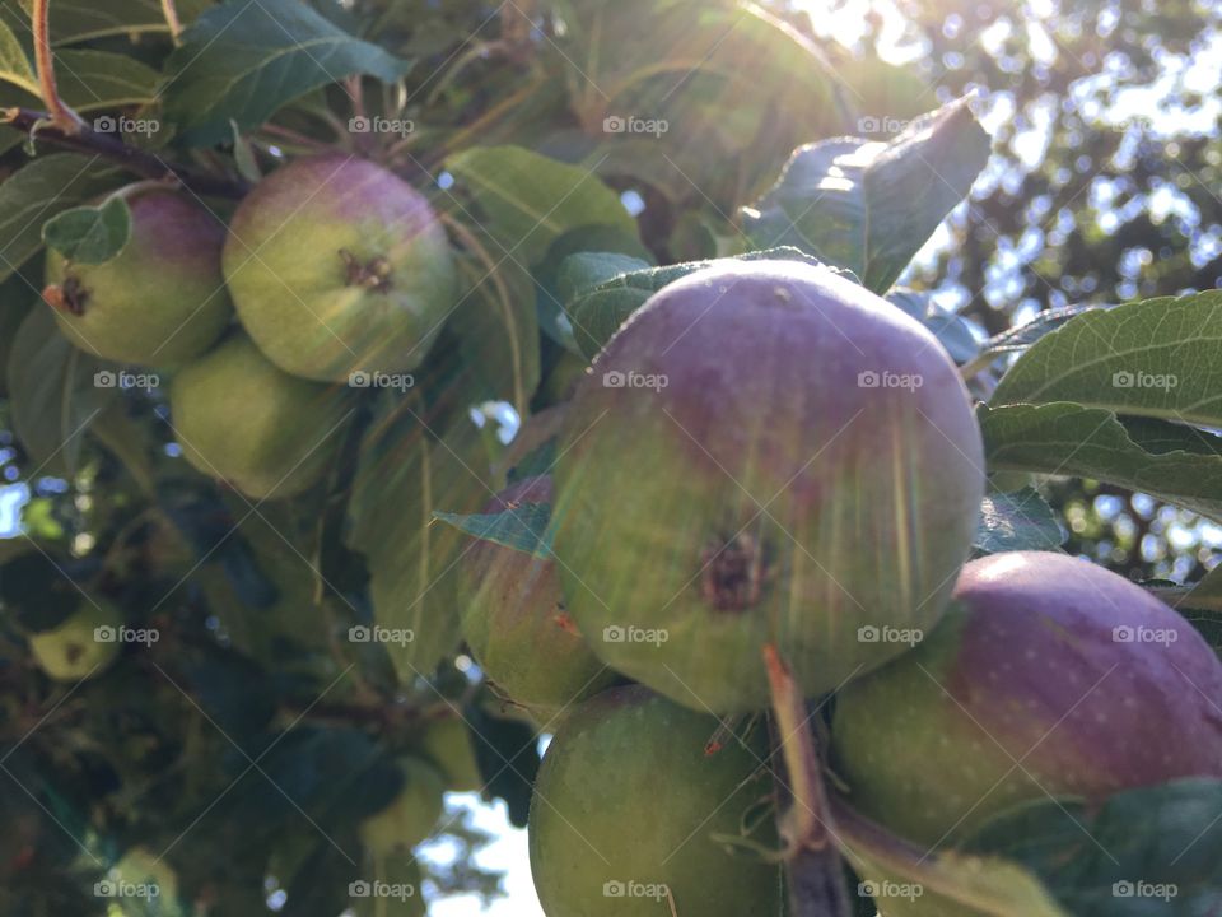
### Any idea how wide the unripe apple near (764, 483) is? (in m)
Close to 0.062 m.

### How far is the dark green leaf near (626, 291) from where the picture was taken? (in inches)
The depth is 11.6 in.

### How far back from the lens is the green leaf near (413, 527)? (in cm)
43.9 cm from the camera.

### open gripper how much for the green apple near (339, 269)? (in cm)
Something like 5.3 cm.

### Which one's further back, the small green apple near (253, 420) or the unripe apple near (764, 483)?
It would be the small green apple.

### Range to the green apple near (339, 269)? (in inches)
Estimated at 15.2 in.

